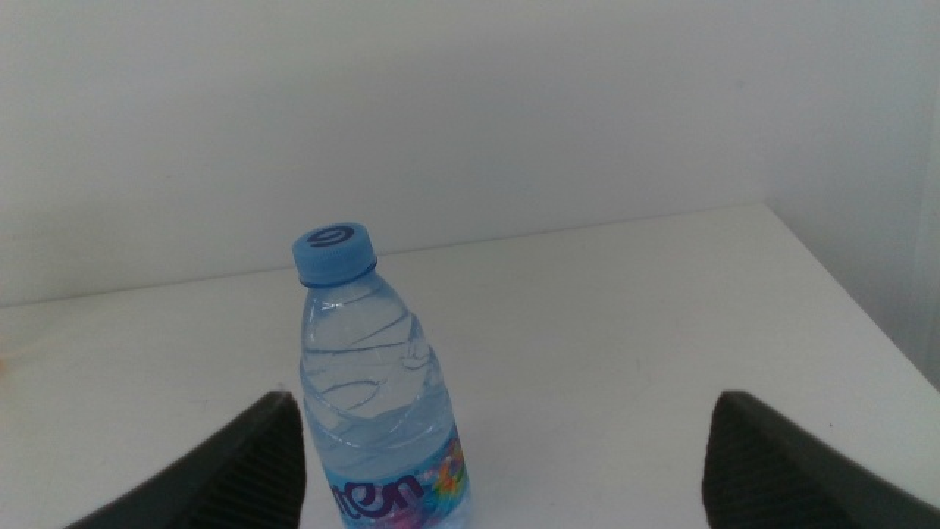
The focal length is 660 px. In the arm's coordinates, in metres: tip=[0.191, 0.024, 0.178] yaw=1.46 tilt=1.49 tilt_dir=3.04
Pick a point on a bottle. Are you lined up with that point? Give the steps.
Bottle: pixel (376, 398)
Going straight down, the gripper lands: below the image
Offset right in the image ≈ -0.058 m
Offset up in the image ≈ 0.135 m
Image right, in the arm's axes = (cos(yaw), sin(yaw)) = (cos(1.46), sin(1.46)) = (0.111, 0.994)
Image up, in the arm's axes = (-sin(yaw), cos(yaw)) = (-0.994, 0.111)
Move = offset right × image right + offset up × image up = -0.058 × (0.111, 0.994) + 0.135 × (-0.994, 0.111) = (-0.141, -0.043) m
Goal = tip + move = (0.191, 0.024) + (-0.141, -0.043) = (0.050, -0.019) m
Length of the move = √((-0.141)² + (-0.043)²) = 0.147 m
Lined up (within 0.02 m)? 0.147 ≥ 0.02, so no
